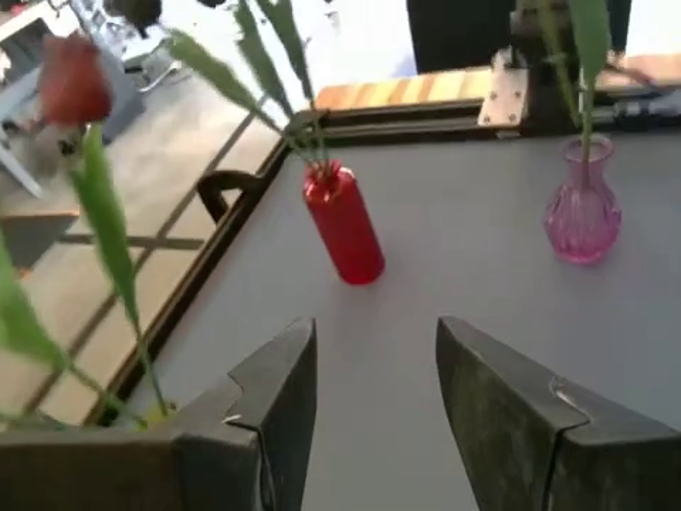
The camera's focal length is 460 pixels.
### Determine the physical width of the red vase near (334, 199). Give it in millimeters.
48 mm

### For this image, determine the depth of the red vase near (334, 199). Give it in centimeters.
40 cm

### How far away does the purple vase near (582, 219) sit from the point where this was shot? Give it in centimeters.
37 cm

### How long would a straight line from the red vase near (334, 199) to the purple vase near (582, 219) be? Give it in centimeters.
21 cm

